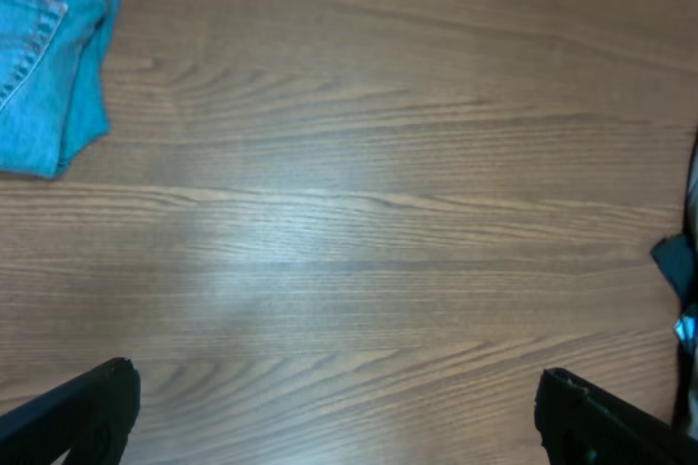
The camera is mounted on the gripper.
Q1. In the wrist cam view, is the jeans at pixel (x=16, y=51) up or down from where the gripper points, and by how much? [inches] Round it.
A1. up: 2

Q2. What direction, left or right, puts the gripper in line with the jeans at pixel (x=16, y=51)?
A2. left

Q3. Give me the depth of the jeans at pixel (x=16, y=51). [inches] Round it. Just the number.
A3. 12

